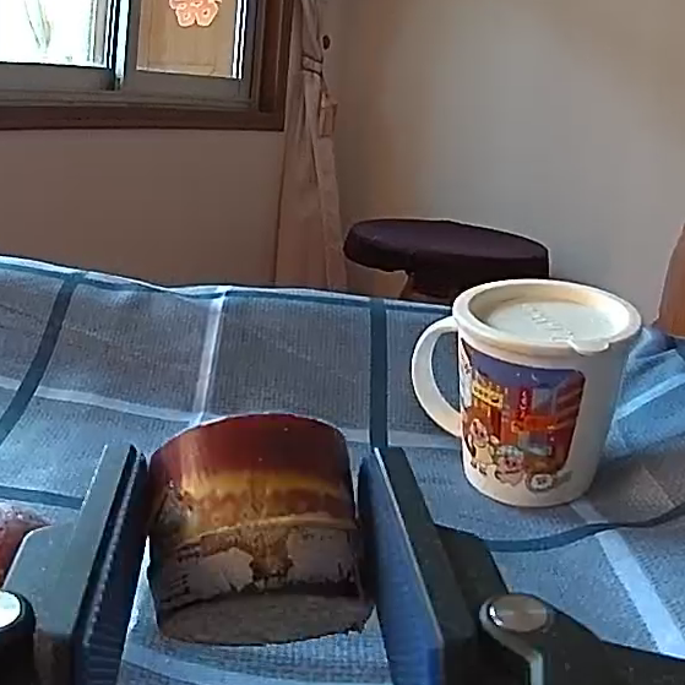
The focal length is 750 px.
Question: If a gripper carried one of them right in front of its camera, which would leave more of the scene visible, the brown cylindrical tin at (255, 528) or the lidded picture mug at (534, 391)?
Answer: The brown cylindrical tin.

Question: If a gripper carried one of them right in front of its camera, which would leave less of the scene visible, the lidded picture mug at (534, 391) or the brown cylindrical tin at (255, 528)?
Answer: The lidded picture mug.

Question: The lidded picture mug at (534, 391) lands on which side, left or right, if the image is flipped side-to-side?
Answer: Left.

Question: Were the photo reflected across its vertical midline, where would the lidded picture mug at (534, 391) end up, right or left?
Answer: Left.

